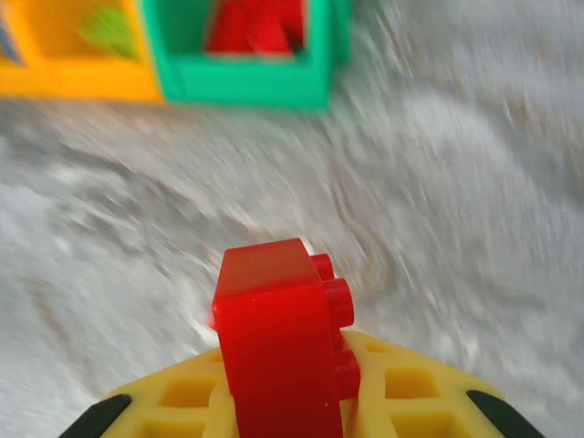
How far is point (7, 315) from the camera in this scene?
11.14 inches

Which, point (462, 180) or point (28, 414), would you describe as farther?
point (28, 414)

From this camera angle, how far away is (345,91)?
0.25 meters

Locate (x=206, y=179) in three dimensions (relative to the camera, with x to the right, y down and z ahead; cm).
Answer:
(-6.3, -2.9, 26.1)

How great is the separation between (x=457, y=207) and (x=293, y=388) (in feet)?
0.56

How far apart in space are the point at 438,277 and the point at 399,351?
0.424 feet

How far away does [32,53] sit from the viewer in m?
0.27

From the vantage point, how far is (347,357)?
7.5 cm

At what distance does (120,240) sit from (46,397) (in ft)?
0.40

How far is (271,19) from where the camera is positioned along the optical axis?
0.25 metres

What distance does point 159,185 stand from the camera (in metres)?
0.27

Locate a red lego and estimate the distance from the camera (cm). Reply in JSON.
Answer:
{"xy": [278, 350], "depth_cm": 6.5}

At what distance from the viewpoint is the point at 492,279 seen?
0.614 ft

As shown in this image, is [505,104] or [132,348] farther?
[132,348]

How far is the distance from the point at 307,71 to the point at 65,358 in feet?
0.85

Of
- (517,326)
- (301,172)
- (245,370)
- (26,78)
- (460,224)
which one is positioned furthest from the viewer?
(26,78)

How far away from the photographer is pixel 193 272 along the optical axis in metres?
0.24

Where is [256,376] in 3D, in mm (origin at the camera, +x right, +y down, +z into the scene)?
(-7, 29, 65)
